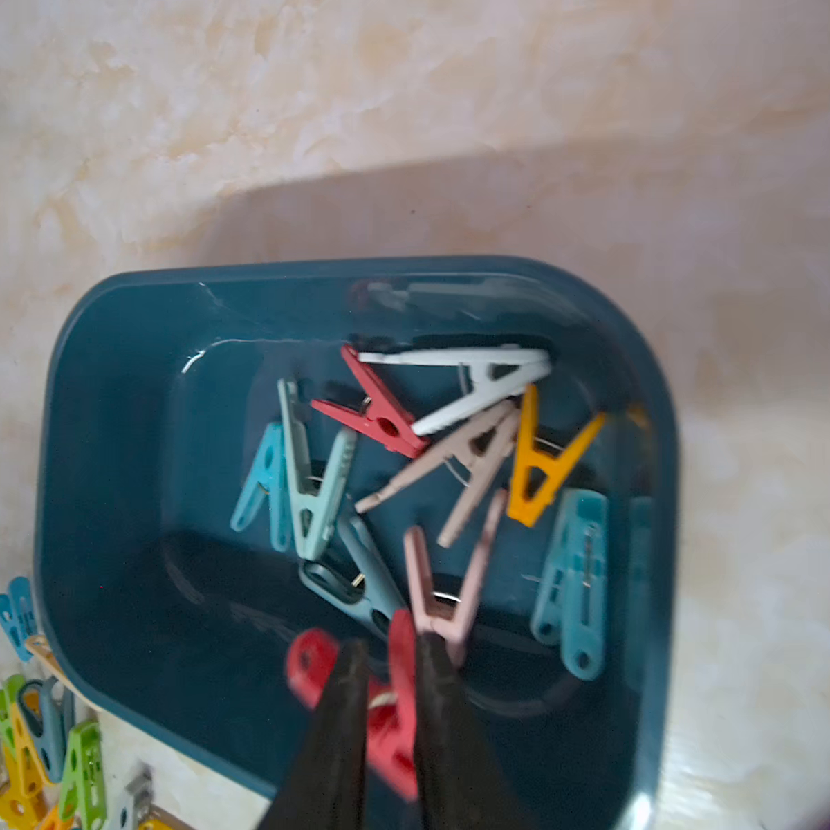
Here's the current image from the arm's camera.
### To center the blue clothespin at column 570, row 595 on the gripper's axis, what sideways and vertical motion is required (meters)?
right 0.060 meters; down 0.038 meters

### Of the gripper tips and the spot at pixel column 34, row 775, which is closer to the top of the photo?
the gripper tips

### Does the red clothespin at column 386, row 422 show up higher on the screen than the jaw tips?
yes

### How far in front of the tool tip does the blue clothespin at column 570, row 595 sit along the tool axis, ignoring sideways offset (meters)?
0.053 meters

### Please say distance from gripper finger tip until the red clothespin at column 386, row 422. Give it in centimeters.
11.6 centimeters

